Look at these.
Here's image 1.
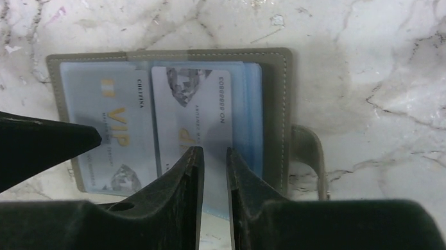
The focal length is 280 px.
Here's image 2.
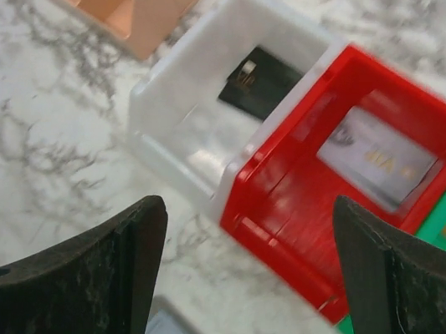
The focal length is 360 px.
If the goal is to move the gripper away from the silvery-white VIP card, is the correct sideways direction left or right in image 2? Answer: left
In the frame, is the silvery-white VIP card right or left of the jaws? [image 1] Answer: left
